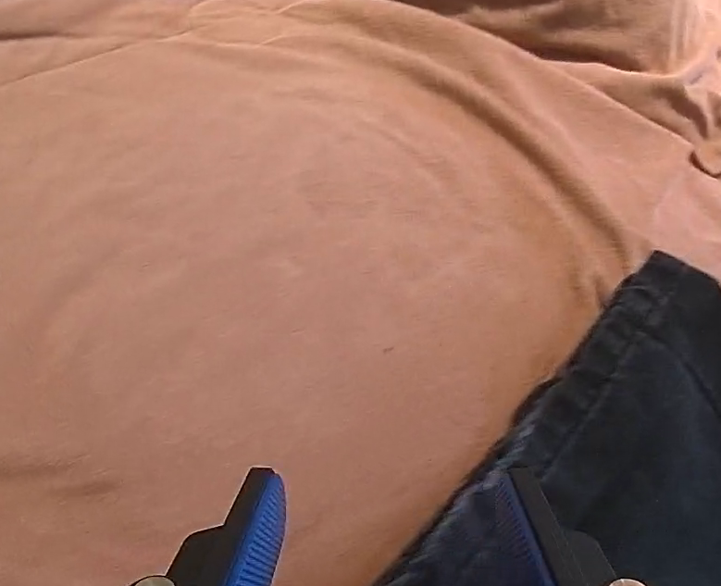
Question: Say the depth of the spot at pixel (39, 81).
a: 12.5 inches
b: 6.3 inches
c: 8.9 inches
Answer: c

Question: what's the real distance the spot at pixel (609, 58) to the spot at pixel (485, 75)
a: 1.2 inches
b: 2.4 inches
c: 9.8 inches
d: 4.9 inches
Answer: d

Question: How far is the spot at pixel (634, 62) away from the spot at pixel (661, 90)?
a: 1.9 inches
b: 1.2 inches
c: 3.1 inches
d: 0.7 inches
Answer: b

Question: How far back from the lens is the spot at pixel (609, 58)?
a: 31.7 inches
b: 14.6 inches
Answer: b

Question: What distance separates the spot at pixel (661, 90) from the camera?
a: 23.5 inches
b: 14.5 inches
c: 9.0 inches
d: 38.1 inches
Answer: b

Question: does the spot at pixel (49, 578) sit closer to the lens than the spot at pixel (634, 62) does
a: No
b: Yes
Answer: b

